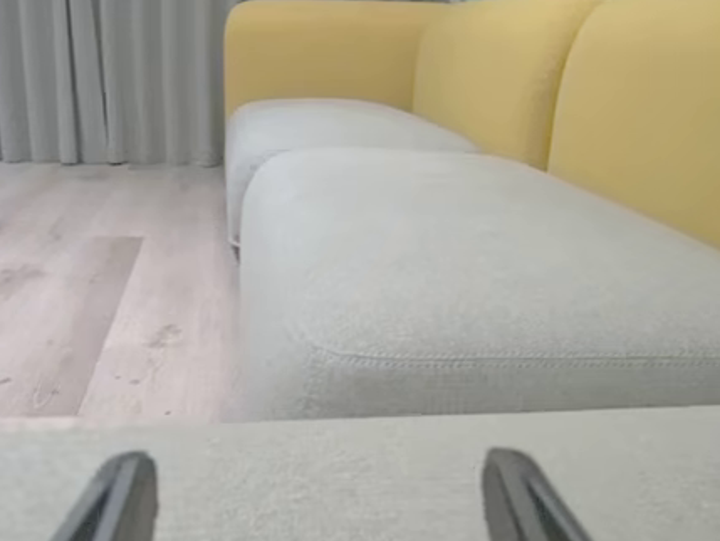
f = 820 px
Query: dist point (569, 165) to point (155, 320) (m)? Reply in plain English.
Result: About 0.88 m.
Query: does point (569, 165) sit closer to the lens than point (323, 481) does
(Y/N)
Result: N
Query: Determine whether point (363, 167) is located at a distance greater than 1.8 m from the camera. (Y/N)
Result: N
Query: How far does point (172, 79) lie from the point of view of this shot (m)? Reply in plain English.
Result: It's roughly 3.61 m from the lens.
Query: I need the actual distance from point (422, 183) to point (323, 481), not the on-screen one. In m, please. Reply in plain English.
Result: They're about 0.94 m apart.
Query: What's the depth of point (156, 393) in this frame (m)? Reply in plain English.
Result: The camera is 1.35 m from point (156, 393).
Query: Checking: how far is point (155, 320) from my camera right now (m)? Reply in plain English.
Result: 1.71 m, roughly.
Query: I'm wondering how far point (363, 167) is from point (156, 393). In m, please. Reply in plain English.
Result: Around 0.51 m.
